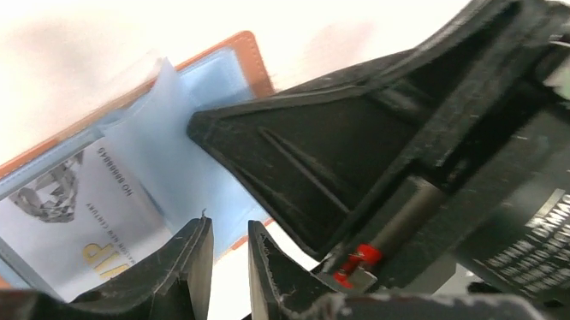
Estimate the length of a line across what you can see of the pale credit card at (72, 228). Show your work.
True span ≈ 5.7 cm
Opposite edges: (23, 259), (141, 186)
Apparent span = √((141 - 23)² + (259 - 186)²) = 139 px
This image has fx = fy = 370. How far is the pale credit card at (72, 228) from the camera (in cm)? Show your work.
Distance from the camera = focal length × true span / apparent span = 370 × 5.7 / 139 = 15.2 cm
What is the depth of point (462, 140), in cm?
10.9
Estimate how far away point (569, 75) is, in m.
0.083
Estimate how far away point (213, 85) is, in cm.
17.4
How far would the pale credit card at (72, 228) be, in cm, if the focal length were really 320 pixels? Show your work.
Distance from the camera = focal length × true span / apparent span = 320 × 5.7 / 139 = 13.1 cm
